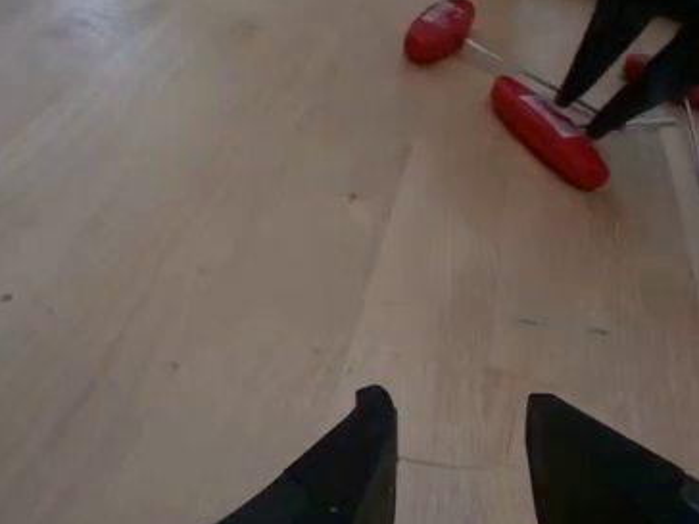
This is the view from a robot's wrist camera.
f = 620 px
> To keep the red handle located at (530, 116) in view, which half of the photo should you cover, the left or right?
left
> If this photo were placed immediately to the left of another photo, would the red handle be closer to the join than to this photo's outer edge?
yes
